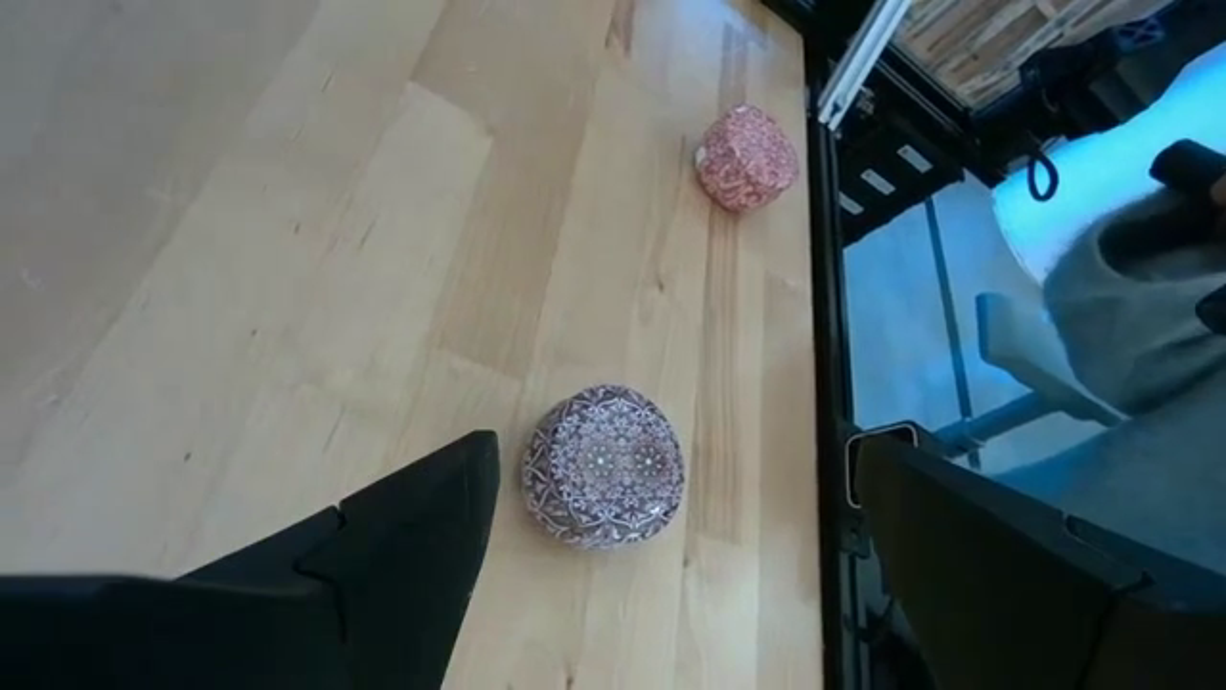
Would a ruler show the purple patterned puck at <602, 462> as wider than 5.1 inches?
No.
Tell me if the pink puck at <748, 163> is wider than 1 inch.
Yes.
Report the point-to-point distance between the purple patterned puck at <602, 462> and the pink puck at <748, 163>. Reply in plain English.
8.9 inches or so.
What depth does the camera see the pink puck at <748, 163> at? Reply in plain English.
It's 14.8 inches away.
